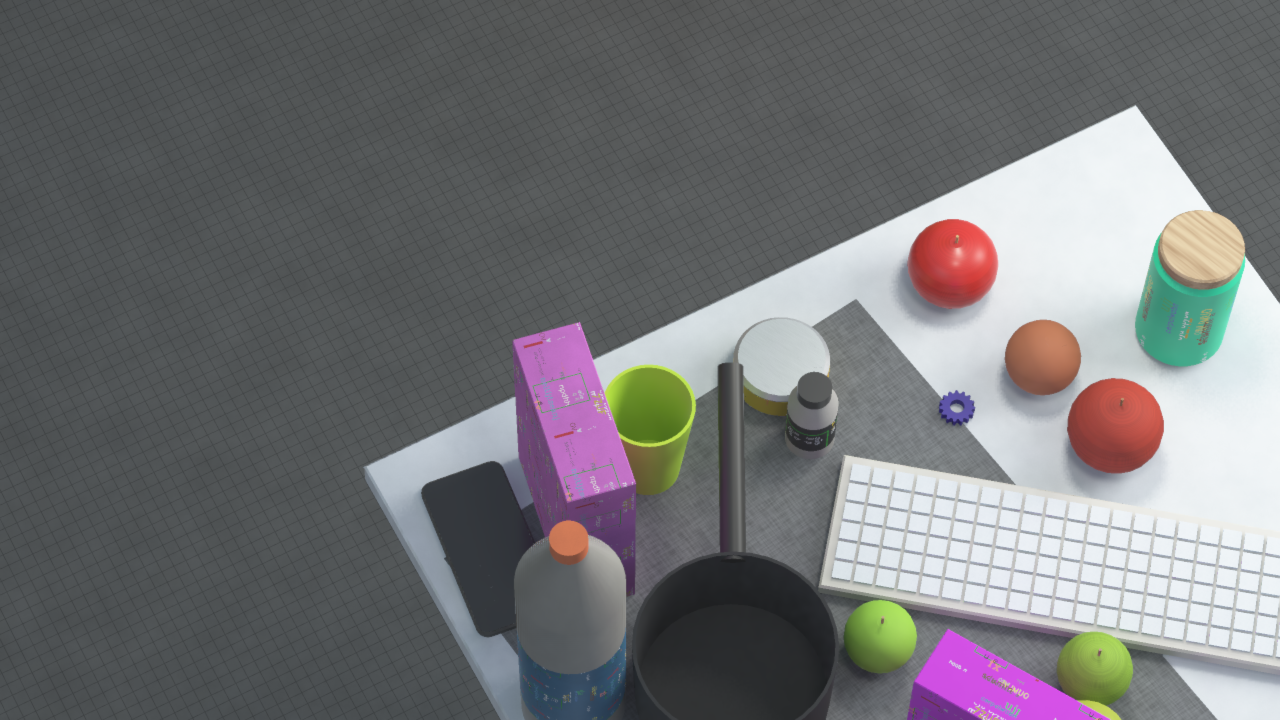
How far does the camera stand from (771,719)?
296.1cm

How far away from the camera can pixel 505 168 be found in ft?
13.838

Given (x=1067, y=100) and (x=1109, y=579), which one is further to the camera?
(x=1067, y=100)

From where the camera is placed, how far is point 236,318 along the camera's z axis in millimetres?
4115

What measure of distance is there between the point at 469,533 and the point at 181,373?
1.117 m

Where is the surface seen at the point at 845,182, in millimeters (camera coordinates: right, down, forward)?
(245, -212, 4210)

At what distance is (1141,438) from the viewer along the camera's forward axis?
302.4 centimetres

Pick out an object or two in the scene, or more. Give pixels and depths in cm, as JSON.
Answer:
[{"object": "gear", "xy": [957, 415], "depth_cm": 309.8}, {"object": "bottle", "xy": [571, 627], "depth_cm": 274.4}]

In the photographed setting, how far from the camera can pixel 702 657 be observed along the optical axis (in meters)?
2.988

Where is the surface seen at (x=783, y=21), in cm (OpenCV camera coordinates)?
(17.6, -41.4, 432.3)

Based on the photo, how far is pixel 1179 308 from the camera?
304.3 cm

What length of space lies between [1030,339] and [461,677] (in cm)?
104.9

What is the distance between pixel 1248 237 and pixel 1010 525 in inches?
48.91

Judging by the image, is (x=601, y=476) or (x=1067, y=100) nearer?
(x=601, y=476)

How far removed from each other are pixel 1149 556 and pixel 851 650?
278mm

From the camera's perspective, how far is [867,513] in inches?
119.71

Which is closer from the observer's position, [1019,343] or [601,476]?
[601,476]

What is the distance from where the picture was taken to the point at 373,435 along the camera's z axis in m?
4.041
